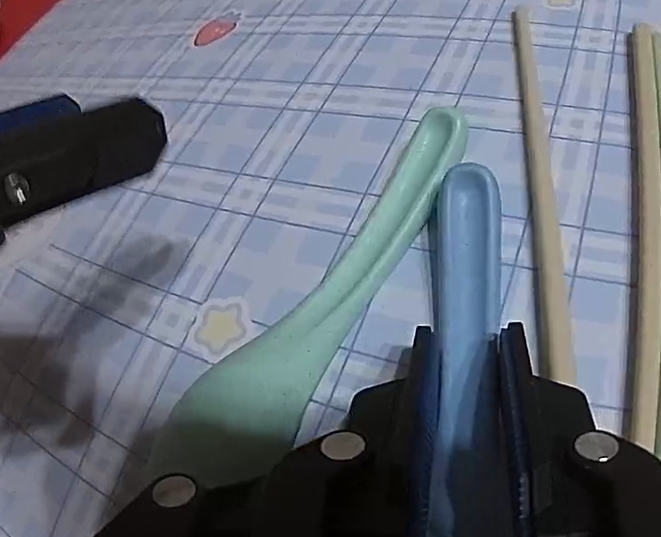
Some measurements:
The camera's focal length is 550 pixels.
Which would the camera see as farther away: the surface at (x=523, y=422) or the mint spoon located at (x=326, y=303)?
the mint spoon located at (x=326, y=303)
distance camera the surface at (x=582, y=133)
16.1 cm
Please tell me the depth of the surface at (x=101, y=177) as seen from the camera.
11.3 cm
Checking: how far is the surface at (x=346, y=90) from my camera right now?
20.7 cm
I need the actual distance from the mint spoon located at (x=326, y=303) to the surface at (x=346, y=90), not the on-screen one.
9.5 cm
